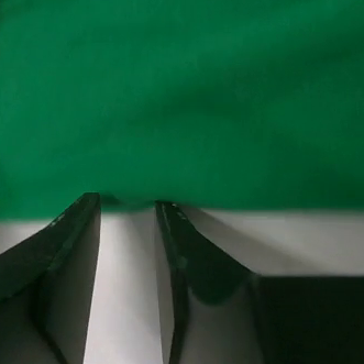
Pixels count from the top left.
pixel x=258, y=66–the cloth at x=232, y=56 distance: 0.8 cm
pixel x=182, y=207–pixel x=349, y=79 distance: 6.3 cm
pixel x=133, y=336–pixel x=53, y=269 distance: 9.6 cm
